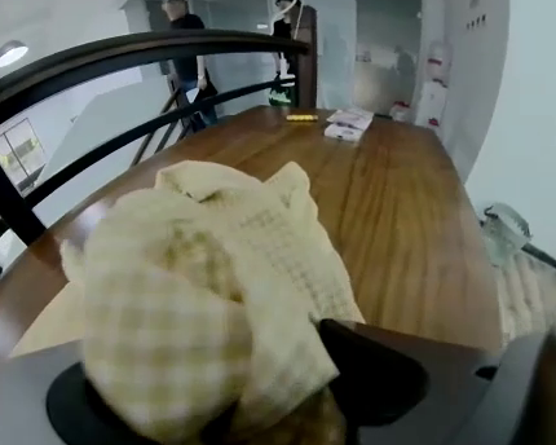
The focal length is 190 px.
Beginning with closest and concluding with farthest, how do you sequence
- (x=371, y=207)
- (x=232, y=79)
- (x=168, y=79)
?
1. (x=371, y=207)
2. (x=168, y=79)
3. (x=232, y=79)

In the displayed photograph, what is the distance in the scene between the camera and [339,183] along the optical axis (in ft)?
0.840

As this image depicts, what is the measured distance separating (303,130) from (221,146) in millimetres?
190

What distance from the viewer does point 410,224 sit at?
0.638 ft

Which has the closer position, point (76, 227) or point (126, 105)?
point (76, 227)

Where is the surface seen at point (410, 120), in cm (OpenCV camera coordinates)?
(173.6, -130.8, 220.0)

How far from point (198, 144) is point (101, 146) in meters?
0.239

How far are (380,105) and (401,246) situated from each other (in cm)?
330.7

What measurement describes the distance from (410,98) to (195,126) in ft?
9.463

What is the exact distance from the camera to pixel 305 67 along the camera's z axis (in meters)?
1.155

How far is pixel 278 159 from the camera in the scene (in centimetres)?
31.8

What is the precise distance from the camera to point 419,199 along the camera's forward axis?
227mm

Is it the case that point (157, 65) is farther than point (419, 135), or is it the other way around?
point (157, 65)

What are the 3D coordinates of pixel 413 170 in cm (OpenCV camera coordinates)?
(21.8, -8.5, 28.6)

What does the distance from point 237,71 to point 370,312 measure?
4.162 metres

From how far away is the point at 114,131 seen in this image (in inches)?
50.69

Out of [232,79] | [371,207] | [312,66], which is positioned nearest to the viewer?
[371,207]

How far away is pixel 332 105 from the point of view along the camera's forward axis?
9.478 feet

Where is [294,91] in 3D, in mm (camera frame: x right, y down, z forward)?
(119, -813, 1104)

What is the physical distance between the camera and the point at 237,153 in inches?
13.79

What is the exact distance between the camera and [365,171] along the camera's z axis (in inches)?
11.00

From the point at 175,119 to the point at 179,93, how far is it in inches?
63.91

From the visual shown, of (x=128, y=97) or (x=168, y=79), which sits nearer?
(x=128, y=97)
